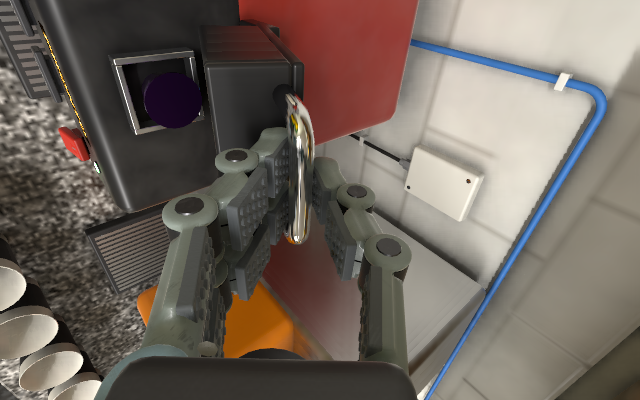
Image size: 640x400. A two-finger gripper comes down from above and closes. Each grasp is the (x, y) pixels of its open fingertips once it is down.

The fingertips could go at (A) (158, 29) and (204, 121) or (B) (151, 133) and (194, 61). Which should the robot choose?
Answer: B

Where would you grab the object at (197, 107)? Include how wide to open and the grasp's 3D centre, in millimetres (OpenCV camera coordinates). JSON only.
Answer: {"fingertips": [[135, 124], [190, 59]], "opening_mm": 59, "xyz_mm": [-109, -75, 227]}

